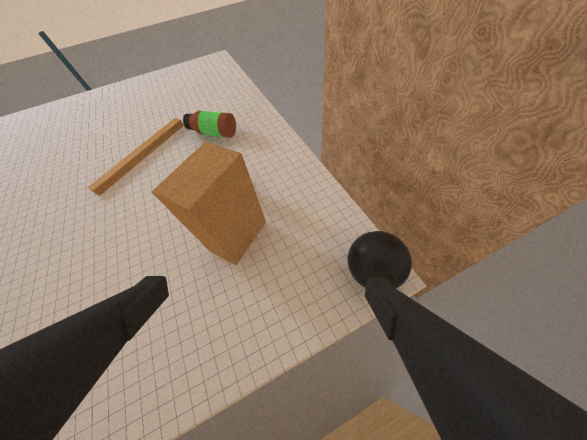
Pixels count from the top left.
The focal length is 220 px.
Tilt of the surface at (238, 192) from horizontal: 90°
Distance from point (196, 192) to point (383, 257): 0.184 meters
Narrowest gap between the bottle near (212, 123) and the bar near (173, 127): 0.031 meters
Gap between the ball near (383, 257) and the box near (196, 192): 0.125 meters
